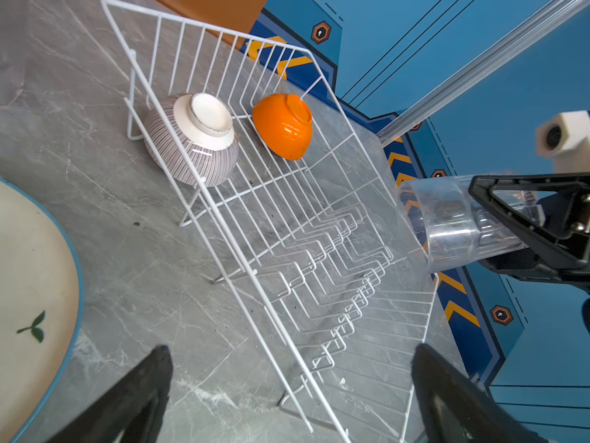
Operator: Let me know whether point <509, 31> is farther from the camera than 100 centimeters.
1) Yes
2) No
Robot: 2) No
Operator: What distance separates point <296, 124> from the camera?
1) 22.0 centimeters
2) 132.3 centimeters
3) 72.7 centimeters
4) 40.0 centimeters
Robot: 4) 40.0 centimeters
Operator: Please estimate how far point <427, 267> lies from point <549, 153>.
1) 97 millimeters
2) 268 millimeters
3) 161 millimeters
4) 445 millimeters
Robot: 3) 161 millimeters
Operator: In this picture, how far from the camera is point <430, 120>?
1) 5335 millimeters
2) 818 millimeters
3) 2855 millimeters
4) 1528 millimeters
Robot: 2) 818 millimeters
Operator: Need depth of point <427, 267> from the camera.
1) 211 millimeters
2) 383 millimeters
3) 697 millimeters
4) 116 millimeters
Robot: 1) 211 millimeters
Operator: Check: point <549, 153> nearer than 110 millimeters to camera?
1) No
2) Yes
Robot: 1) No
